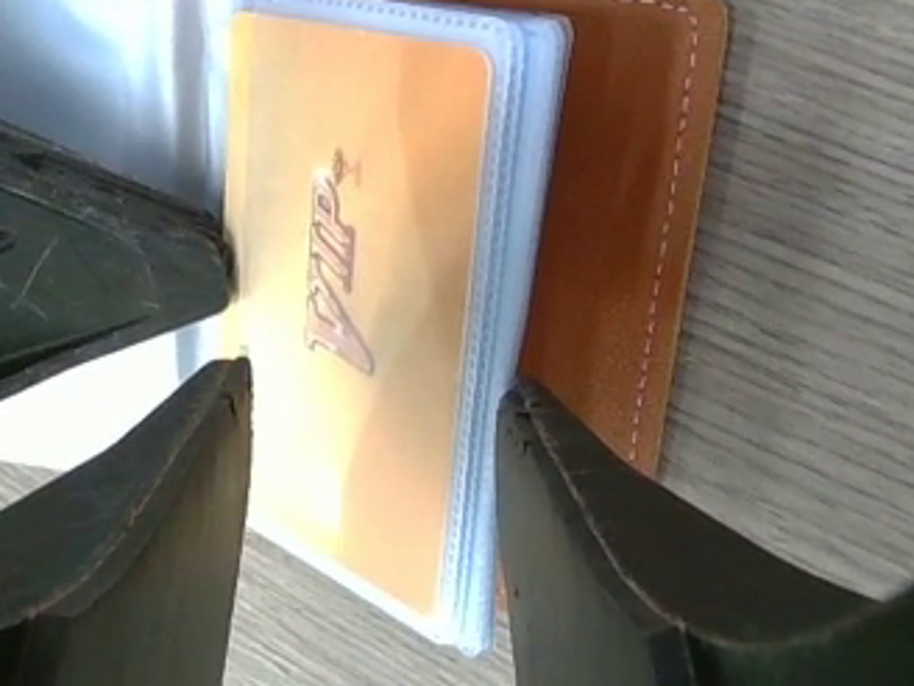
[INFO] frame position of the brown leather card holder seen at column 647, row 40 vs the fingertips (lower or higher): higher
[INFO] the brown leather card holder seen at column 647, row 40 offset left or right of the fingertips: right 39 mm
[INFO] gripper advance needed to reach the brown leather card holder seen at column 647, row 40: 39 mm
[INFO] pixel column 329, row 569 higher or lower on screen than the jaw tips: lower
